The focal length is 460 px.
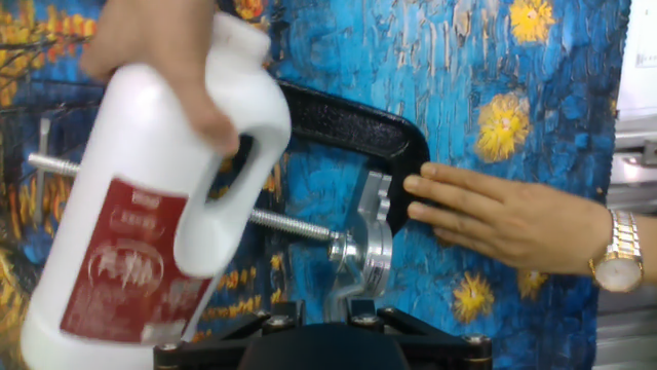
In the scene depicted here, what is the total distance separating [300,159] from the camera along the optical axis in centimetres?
42.8

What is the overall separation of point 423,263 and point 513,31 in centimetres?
23.9

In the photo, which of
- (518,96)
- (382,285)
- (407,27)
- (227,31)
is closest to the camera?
(227,31)

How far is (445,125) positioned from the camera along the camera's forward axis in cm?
44.2

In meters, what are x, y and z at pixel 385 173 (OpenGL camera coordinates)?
(0.050, 0.007, -0.430)

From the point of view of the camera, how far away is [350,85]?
0.417 meters

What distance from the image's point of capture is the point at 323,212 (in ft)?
1.462

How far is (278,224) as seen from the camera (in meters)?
0.416

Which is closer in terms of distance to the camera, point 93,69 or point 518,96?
point 93,69

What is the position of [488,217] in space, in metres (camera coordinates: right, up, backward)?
(0.139, -0.033, -0.415)

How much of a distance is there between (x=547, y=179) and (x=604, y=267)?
0.112m

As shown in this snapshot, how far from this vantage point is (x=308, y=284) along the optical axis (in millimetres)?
463

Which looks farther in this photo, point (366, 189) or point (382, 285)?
point (366, 189)

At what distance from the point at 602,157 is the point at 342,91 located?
28.0 centimetres

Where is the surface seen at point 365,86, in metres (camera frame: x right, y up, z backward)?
(0.031, 0.085, -0.419)

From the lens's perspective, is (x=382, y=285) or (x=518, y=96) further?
(x=518, y=96)

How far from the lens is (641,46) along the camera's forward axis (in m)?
0.448

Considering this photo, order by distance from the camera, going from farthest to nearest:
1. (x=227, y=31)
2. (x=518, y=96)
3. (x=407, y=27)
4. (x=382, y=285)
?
(x=518, y=96), (x=407, y=27), (x=382, y=285), (x=227, y=31)

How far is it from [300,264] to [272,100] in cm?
20.1

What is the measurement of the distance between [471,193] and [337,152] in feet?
0.420

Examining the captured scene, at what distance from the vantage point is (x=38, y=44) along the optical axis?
36.7 centimetres

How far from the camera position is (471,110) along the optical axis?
17.39 inches

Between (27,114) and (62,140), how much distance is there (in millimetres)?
32
